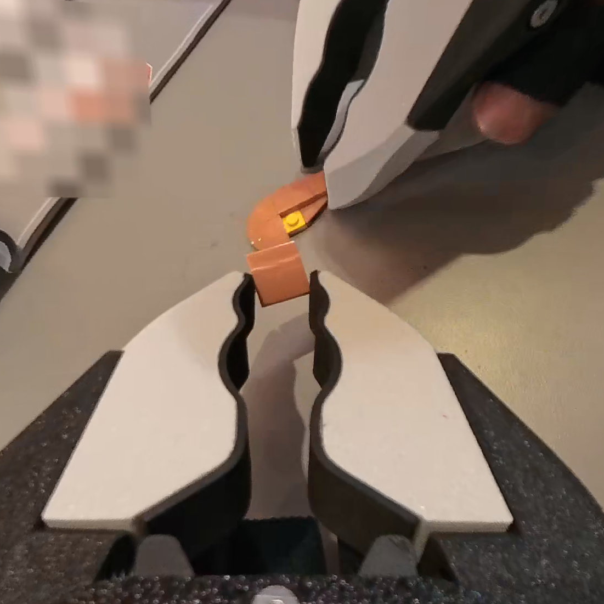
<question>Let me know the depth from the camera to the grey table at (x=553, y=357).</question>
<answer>around 0.138 m</answer>
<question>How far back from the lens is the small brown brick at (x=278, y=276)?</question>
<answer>around 0.134 m</answer>
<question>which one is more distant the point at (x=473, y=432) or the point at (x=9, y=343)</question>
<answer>the point at (x=9, y=343)</answer>
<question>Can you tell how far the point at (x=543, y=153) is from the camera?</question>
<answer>around 0.165 m</answer>
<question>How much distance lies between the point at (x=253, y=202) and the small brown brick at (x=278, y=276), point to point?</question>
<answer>around 0.073 m</answer>
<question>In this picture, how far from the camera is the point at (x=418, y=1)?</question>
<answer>around 0.117 m</answer>
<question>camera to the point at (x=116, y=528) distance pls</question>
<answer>around 0.059 m</answer>
